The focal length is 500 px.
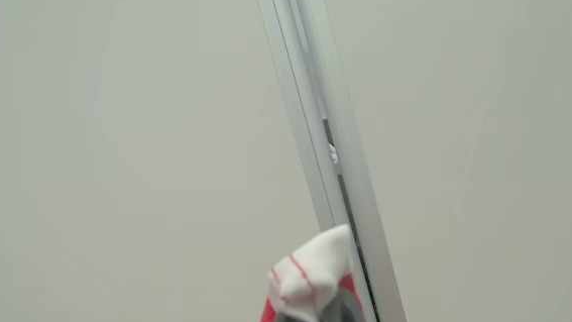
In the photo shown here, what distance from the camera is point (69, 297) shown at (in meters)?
0.682

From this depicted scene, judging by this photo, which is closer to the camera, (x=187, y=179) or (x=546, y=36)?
(x=546, y=36)

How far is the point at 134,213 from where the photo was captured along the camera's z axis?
2.169 ft

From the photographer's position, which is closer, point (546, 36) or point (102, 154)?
point (546, 36)

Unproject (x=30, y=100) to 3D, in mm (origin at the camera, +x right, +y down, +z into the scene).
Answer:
(-337, -76, 701)

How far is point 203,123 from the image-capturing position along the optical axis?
0.642 metres

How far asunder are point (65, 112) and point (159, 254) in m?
0.223

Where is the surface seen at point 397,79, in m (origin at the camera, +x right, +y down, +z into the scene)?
(0.128, -0.091, 0.591)

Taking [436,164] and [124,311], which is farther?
[124,311]

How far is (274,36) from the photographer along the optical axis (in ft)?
2.049

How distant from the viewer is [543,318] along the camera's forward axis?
0.531 metres

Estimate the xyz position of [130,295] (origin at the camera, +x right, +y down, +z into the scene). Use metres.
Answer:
(-0.210, 0.180, 0.659)

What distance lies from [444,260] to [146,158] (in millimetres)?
392

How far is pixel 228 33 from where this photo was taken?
63.8 cm

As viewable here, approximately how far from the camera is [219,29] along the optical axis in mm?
640

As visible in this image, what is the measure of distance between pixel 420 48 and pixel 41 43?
1.572 feet

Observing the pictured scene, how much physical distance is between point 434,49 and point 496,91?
0.272ft

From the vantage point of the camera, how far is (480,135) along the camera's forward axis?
56.2cm

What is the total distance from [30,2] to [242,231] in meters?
0.405

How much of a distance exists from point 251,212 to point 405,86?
0.234 m

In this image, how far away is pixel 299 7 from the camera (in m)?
0.621
